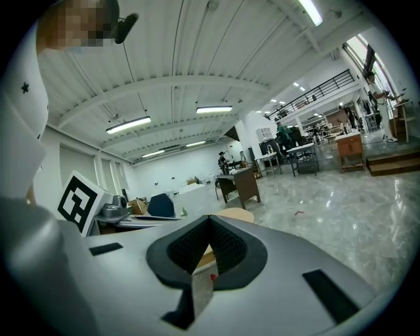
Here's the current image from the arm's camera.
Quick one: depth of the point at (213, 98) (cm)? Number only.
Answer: 257
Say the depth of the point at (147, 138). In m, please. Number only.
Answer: 3.60
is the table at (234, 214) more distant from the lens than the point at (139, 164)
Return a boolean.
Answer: False
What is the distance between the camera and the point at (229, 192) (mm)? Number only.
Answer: 2431
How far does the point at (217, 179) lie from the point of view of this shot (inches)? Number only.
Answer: 95
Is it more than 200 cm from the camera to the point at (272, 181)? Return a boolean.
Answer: True
